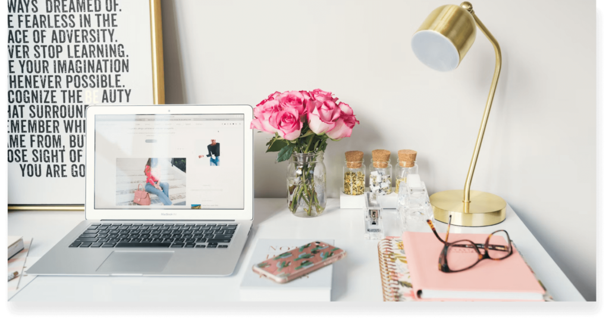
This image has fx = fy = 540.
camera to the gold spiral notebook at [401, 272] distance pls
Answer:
0.778 meters.
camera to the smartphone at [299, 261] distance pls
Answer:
0.776 meters.
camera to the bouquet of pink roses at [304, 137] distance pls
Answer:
1.002 meters.
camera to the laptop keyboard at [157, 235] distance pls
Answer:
0.909 meters.
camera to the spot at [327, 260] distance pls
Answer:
0.784 meters.
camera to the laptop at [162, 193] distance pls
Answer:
0.991 meters.
